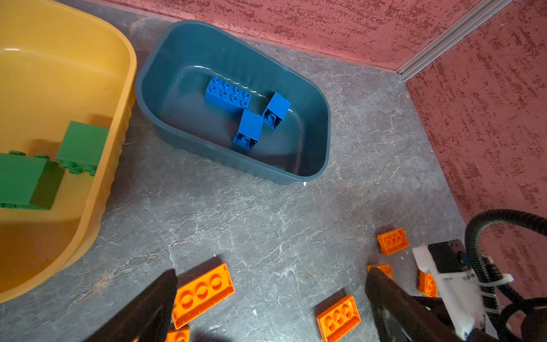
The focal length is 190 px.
(1) Which way should I push the orange lego located at 200,295 to get it farther from the chunky green lego located at 82,145: left or right, from the camera's view?
Solution: Right.
(2) Is the claim 'the orange brick located at 392,240 is nearer the camera than the chunky green lego located at 82,145' true?
Solution: No.
(3) If a person looks straight into the lens, is the orange brick located at 392,240 on their left side relative to the chunky green lego located at 82,145?
Solution: Yes.
(4) With +z pointing forward from the camera, does the orange brick located at 392,240 have the lesser z coordinate compared with the chunky green lego located at 82,145?
Solution: No.
(5) Compared with the chunky green lego located at 82,145, does the orange brick located at 392,240 have more room between it and the photo's bottom edge?
Solution: No.
